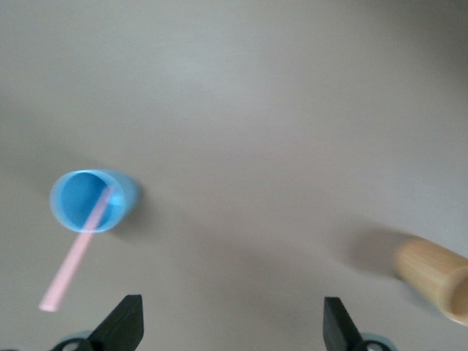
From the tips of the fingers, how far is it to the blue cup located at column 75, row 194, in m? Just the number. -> 0.348
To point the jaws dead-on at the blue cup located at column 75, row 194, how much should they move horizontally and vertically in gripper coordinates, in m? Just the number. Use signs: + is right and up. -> -0.233, 0.027
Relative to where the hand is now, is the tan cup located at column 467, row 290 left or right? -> right
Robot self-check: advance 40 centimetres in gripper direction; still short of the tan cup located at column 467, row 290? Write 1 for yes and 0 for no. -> 0
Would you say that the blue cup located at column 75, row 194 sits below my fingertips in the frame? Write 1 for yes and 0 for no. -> 0
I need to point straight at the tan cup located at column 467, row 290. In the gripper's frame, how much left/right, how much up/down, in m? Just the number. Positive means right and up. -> 0.317, -0.114
